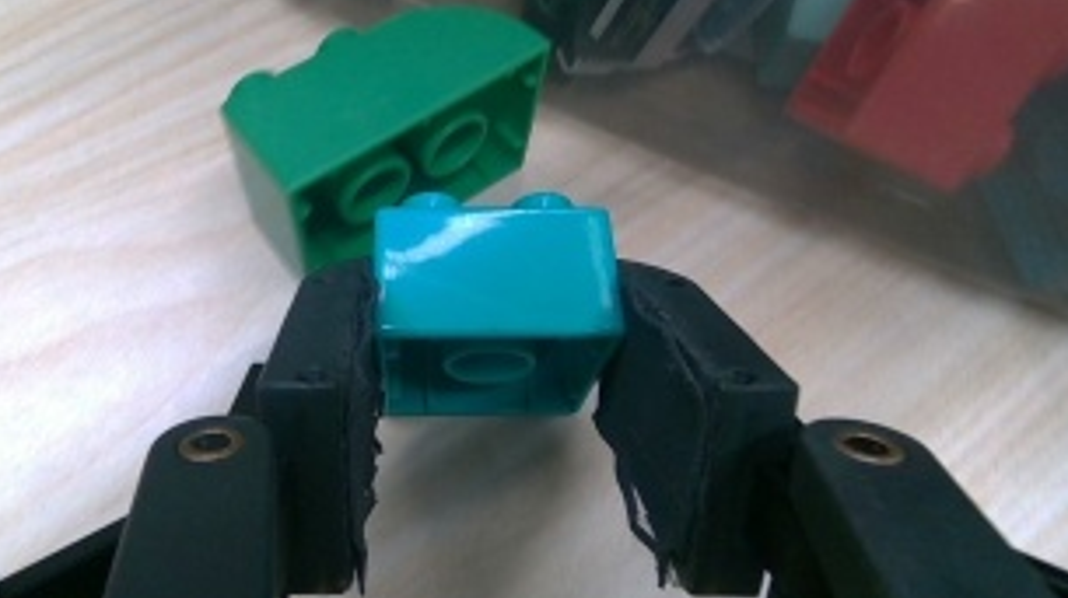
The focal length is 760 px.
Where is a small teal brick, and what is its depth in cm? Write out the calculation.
Position in the image: (495, 278)
Opposite edges: (379, 304), (618, 304)
Size in the image = 618 - 379 = 239 px
Actual size ≈ 2.7 cm
Distance from the camera = focal length * actual size / size in the image = 760 * 2.7 / 239 = 8.6 cm
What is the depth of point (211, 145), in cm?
14.6
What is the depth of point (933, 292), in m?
0.134
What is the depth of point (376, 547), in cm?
11.2
